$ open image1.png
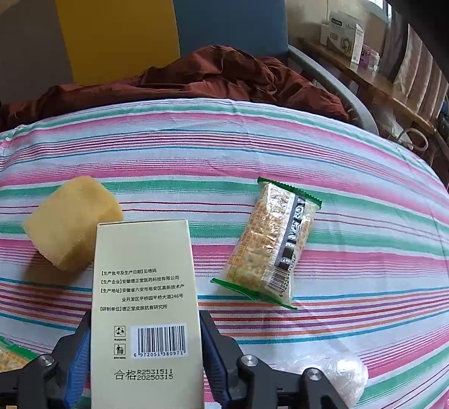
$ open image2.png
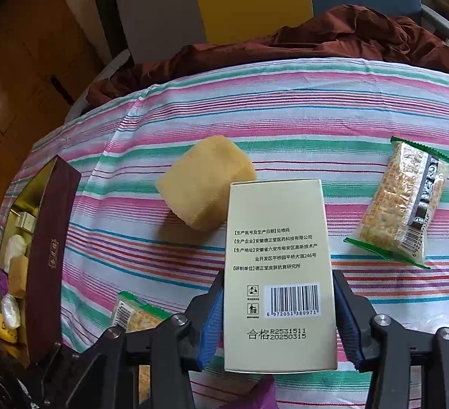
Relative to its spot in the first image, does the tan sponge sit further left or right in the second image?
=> right
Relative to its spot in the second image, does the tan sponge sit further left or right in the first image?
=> left
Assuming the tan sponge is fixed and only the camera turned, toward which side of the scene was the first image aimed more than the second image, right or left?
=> right
